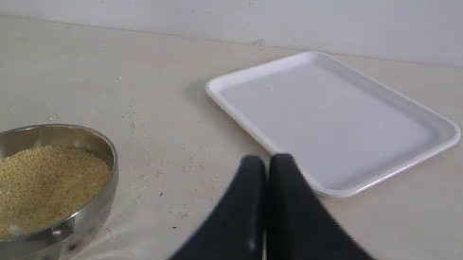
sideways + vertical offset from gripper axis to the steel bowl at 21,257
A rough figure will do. left by 16cm, down by 15cm
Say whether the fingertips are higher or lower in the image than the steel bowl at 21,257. higher
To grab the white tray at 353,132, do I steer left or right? right
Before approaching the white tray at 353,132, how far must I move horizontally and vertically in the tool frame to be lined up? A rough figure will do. right by 9cm, down by 17cm
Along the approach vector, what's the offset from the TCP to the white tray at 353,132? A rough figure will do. 34cm
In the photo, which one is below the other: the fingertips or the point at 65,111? the fingertips
